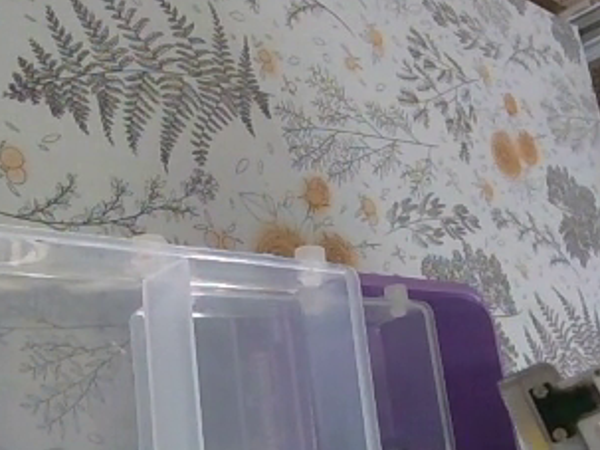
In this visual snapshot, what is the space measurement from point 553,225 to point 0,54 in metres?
0.469

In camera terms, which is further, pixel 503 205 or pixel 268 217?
pixel 503 205

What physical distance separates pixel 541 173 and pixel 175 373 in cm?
52.4

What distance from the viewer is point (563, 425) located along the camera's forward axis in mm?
304

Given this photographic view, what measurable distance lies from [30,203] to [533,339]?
392mm

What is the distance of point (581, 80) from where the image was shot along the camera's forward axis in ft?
2.563

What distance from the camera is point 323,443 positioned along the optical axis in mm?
232

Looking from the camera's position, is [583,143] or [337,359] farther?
[583,143]

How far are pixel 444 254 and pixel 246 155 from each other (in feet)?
0.568

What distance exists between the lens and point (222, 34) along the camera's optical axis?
425 mm

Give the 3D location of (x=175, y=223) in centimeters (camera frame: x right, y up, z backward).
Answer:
(-5.9, 0.1, -36.2)

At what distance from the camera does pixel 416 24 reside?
0.579 m

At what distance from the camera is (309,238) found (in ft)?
1.399

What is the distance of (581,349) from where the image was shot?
617mm

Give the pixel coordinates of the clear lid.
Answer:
(70, 431)

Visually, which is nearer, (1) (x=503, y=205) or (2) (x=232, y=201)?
(2) (x=232, y=201)

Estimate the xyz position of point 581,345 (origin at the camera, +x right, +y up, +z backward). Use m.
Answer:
(0.222, -0.096, -0.619)

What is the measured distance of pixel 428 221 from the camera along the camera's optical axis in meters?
0.515
